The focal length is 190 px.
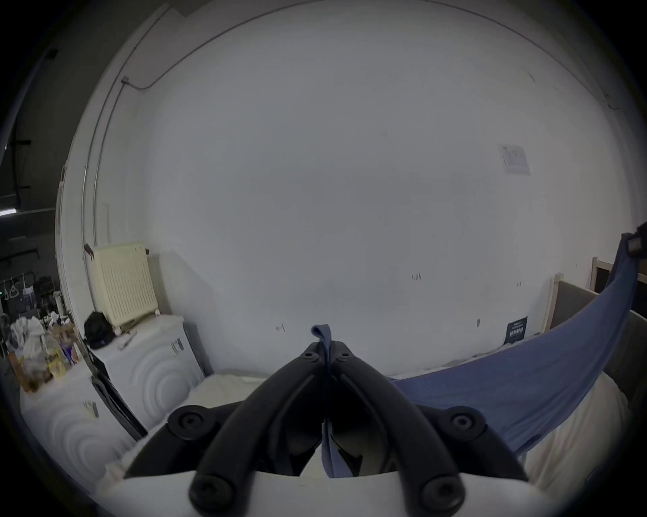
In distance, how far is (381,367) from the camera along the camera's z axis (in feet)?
2.700

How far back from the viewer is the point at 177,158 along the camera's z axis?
89.1cm

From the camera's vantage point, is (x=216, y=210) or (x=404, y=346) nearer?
(x=404, y=346)

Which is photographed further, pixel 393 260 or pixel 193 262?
pixel 193 262

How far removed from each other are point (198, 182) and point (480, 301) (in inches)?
62.29

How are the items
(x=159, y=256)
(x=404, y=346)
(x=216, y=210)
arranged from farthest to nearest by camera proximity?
(x=159, y=256), (x=216, y=210), (x=404, y=346)

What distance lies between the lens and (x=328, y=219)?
775 mm

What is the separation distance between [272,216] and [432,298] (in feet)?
2.582

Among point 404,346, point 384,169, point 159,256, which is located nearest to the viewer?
point 384,169

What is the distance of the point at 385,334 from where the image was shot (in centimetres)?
79.7

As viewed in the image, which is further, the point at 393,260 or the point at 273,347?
the point at 273,347

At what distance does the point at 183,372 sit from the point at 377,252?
1223 mm

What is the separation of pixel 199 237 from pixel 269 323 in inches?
24.02

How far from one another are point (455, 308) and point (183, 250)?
4.869 ft

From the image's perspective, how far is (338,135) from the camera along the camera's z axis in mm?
712

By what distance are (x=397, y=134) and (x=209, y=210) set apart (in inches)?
38.58

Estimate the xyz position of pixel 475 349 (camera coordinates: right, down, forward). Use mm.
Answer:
(788, 467, 716)

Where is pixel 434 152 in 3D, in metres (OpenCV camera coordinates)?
(0.467, -0.452, 0.645)

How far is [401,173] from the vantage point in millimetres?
691

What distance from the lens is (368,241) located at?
0.757 m

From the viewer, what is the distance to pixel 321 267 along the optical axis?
809 mm

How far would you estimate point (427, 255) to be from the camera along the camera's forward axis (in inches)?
28.22

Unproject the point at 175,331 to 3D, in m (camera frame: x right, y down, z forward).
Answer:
(-0.828, 0.402, 0.813)
